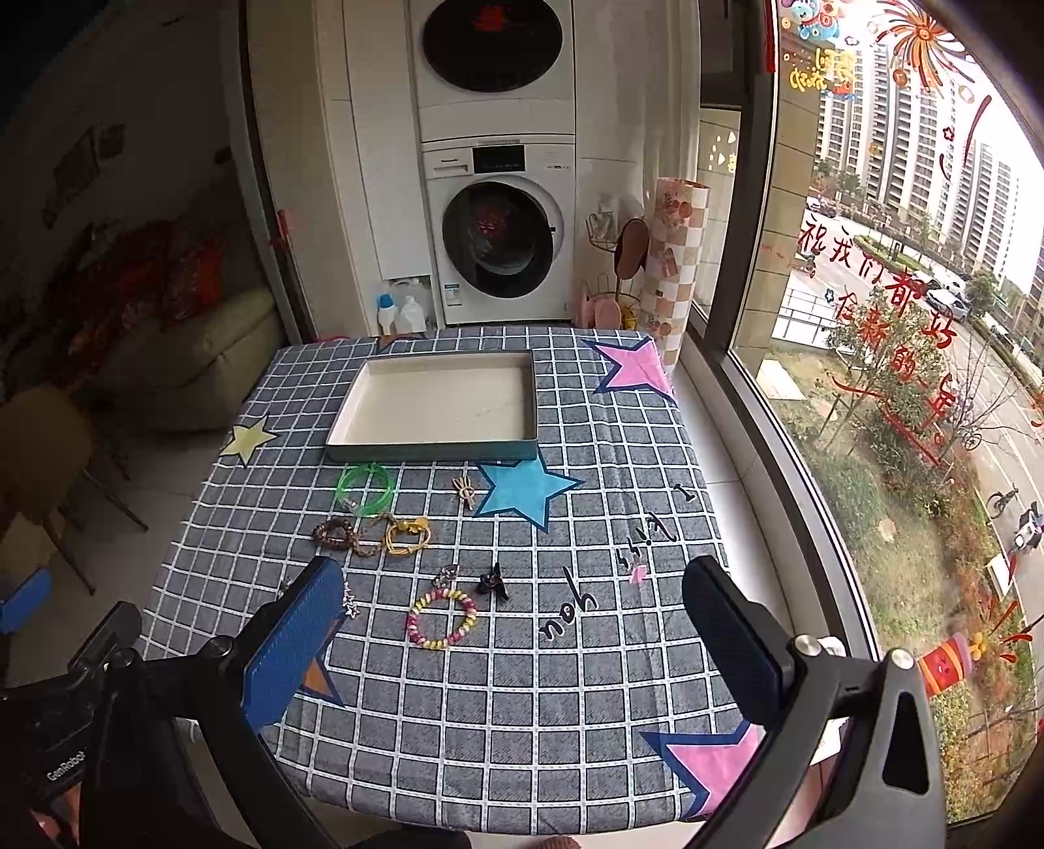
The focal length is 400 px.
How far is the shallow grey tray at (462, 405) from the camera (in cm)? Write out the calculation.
Actual span ≈ 30.2 cm
Edges: (341, 408), (535, 405)
Span in the image = √((535 − 341)² + (408 − 405)²) = 194 px
Distance = focal length × actual span / span in the image = 400 × 30.2 / 194 = 62.3 cm
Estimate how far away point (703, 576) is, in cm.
9.2
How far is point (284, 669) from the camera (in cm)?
7.0
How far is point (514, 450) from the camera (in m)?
0.515
